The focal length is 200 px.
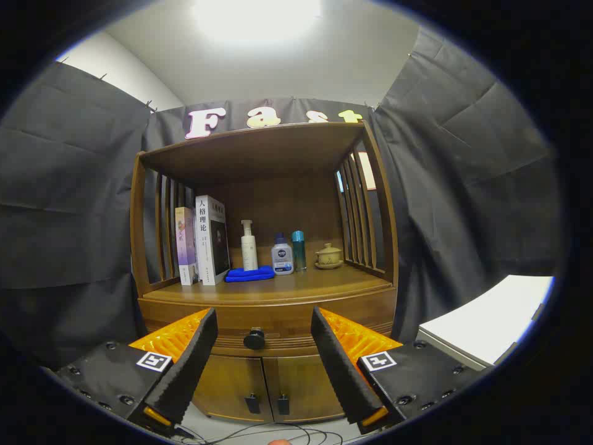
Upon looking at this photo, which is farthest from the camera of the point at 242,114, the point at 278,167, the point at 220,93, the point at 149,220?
the point at 220,93

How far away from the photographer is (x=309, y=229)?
2.317ft

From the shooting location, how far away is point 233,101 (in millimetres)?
1556

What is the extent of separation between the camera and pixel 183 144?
15.12 inches

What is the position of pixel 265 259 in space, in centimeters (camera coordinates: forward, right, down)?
(68.3, -10.6, 14.8)

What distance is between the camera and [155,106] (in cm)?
123.1

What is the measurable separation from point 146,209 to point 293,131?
86.0 cm

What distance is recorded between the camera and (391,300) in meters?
0.34

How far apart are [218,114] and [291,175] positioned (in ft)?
4.46

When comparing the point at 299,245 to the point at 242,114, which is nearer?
the point at 299,245

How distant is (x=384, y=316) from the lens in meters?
0.34

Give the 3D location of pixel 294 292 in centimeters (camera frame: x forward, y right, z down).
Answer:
(39.1, -0.1, 16.2)

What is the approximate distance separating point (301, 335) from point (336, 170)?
1.928 ft

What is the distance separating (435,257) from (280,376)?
99.4cm

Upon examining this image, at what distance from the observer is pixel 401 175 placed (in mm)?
1172

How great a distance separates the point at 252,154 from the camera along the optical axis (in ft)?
1.64

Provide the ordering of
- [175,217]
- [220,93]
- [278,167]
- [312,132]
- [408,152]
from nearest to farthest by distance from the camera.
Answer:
[312,132], [175,217], [278,167], [408,152], [220,93]

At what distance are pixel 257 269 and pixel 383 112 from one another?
5.959 feet

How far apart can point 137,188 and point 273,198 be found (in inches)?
17.98

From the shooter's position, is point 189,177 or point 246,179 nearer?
point 189,177

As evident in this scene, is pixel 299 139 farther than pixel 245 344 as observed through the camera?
Yes

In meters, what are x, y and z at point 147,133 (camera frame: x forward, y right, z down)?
(1.031, -1.035, -0.766)

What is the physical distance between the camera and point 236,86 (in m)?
1.82
